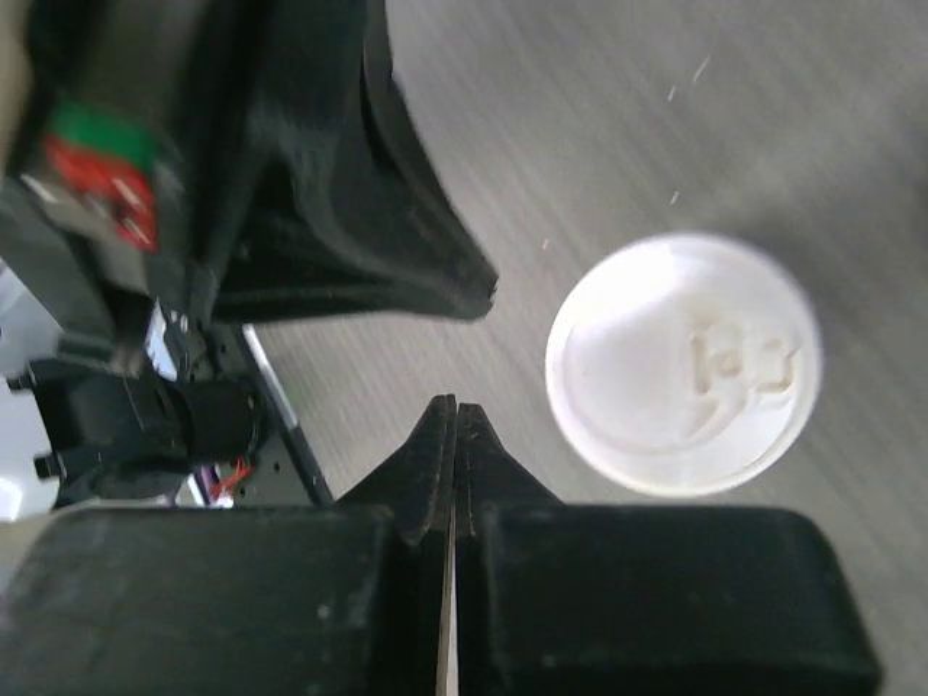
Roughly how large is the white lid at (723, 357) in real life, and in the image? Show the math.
True size ≈ 8.7 cm
Edges: (547, 387), (820, 342)
Size in the image = sqrt((820 - 547)^2 + (387 - 342)^2) = 277 px
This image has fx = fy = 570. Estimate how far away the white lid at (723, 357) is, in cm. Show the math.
Distance = focal length * true size / size in the image = 570 * 8.7 / 277 = 17.9 cm
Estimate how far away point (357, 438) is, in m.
0.384
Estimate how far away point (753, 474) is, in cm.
18.1
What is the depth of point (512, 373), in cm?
33.5
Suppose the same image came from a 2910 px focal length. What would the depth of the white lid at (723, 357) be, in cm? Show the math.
Distance = focal length * true size / size in the image = 2910 * 8.7 / 277 = 91.4 cm
